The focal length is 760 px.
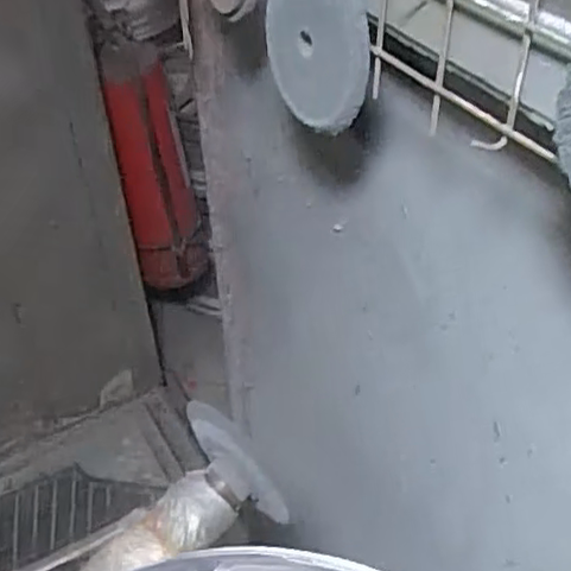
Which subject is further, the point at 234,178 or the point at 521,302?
the point at 234,178

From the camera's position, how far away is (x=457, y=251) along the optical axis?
518 millimetres

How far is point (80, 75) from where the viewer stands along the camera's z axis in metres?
1.205

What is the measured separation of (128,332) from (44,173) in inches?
14.39

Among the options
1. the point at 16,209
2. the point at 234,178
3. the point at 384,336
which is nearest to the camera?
the point at 384,336

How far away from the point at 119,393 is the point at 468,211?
3.874 ft

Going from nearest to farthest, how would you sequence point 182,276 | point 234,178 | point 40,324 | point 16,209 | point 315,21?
1. point 315,21
2. point 234,178
3. point 16,209
4. point 40,324
5. point 182,276

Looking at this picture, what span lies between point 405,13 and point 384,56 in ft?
0.114

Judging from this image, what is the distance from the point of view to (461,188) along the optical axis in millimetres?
490

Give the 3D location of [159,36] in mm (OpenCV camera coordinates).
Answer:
(-305, -607, 1866)

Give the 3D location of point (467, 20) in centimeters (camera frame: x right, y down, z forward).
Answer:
(9.2, -13.3, 37.8)

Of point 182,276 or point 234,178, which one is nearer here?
point 234,178

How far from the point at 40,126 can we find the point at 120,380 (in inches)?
21.52

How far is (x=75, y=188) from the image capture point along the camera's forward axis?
4.182ft

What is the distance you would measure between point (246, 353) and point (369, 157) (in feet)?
1.360

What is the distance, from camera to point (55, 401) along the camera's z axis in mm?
1515

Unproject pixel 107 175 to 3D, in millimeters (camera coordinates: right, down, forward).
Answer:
(-295, -184, 1283)

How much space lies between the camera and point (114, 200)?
1.303 metres

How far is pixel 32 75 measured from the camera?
1.184 meters

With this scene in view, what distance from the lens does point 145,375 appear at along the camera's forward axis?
154.3cm

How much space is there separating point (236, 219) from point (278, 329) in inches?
5.31

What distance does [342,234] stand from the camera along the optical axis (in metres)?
0.654
